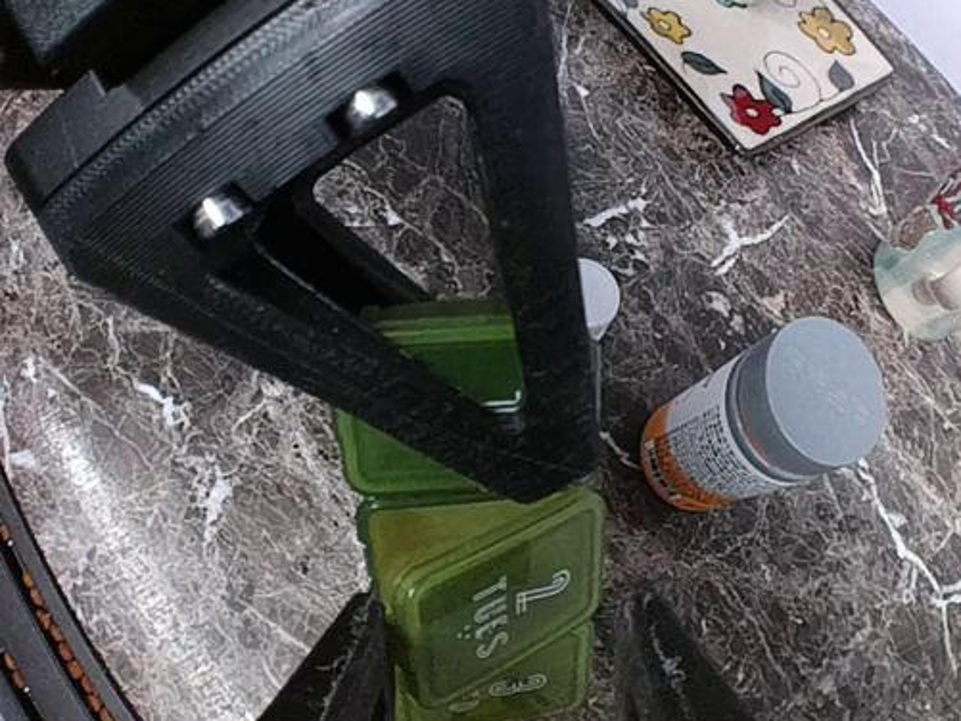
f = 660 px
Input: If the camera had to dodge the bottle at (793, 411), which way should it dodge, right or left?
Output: Left.
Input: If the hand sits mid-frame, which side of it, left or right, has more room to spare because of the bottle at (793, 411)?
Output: Left.
